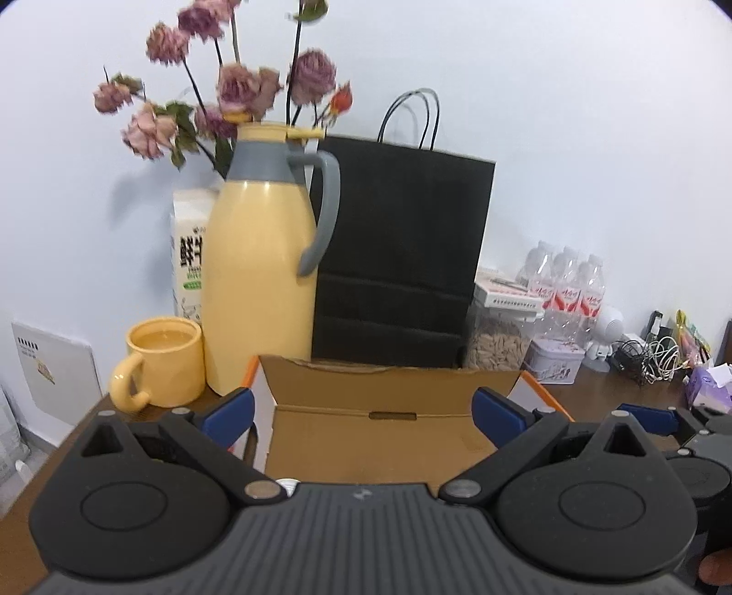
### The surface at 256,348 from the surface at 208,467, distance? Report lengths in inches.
12.1 inches

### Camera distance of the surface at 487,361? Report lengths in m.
0.514 meters

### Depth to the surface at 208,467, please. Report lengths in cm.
6.5 centimeters

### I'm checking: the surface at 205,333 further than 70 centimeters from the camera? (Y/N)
N

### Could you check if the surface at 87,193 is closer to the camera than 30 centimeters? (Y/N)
N

